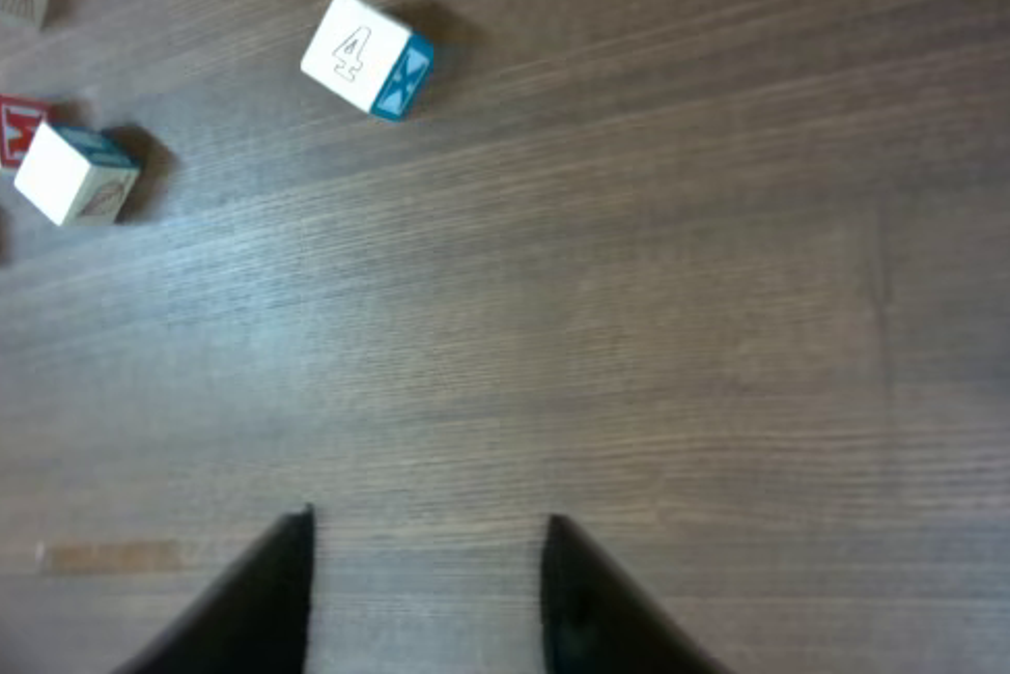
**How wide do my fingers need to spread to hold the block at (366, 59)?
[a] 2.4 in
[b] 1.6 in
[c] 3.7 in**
[b]

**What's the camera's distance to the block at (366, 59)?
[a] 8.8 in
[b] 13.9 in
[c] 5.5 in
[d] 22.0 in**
[a]

